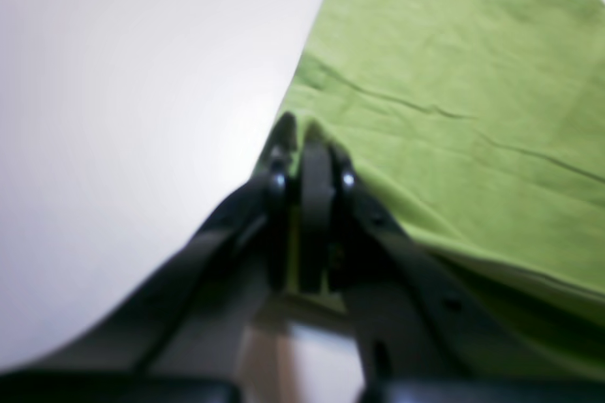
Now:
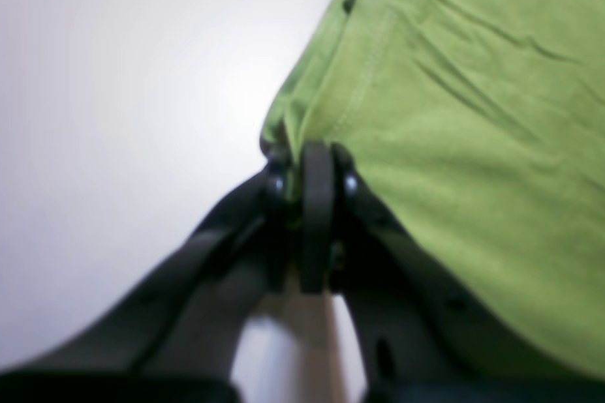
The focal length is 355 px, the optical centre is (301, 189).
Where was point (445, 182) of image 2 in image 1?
hidden
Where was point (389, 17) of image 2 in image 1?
[324, 110]
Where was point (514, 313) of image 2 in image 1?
hidden
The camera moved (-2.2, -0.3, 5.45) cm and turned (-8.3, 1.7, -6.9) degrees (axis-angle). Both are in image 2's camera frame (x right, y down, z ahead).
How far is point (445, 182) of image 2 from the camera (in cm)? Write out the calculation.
In image 1: hidden, so can't triangulate
Estimated depth ≈ 14.0 cm
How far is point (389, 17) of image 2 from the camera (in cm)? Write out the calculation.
In image 1: (324, 110)
Lens distortion: small
With the camera's turn undone = (324, 110) rotated by (8.3, -1.7, 6.9) degrees = (327, 57)
Disparity in x = 327 - 389 = -62 px
Pixels from centre = 327 - 301 = 26 px
Depth = (focal length × move right - pixels from centre × move ahead) / disparity = (355 × (-2.2) - 26 × 5.45) / (-62) = (-781 - 141.7) / (-62) = -922.7 / (-62) = 14.9 cm
